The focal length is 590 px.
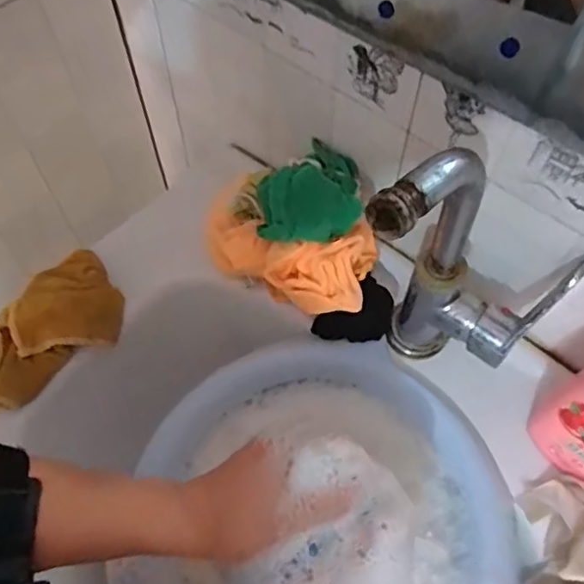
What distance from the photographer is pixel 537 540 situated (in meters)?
0.46

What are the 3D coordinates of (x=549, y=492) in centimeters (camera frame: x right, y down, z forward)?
(19.9, 15.5, 45.6)

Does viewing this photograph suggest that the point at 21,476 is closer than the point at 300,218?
Yes

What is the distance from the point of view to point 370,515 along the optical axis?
0.36 m

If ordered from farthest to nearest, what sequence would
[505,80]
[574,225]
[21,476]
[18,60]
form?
[18,60] → [574,225] → [505,80] → [21,476]

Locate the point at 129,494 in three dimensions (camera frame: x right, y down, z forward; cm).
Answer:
(-9.5, 11.9, 34.7)

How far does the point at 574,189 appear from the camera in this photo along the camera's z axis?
393 mm

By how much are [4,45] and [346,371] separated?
44.5cm

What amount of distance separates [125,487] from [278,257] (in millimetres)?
227

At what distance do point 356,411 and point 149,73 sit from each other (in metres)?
0.43

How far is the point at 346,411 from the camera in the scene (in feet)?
1.71

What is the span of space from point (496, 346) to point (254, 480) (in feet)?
0.69

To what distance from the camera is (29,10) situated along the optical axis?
22.05 inches

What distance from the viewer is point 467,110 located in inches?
16.04

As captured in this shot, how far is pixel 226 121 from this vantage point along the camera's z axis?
631 millimetres

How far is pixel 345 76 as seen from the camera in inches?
18.42

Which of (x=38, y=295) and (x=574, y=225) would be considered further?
(x=38, y=295)

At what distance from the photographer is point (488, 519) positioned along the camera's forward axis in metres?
0.46

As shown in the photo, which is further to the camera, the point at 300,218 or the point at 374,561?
the point at 300,218

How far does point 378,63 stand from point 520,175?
5.20 inches

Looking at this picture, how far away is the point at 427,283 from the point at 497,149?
107mm

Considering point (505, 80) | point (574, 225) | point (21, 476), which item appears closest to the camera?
point (21, 476)

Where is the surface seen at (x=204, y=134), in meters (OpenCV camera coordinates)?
(-0.098, -0.176, 0.661)
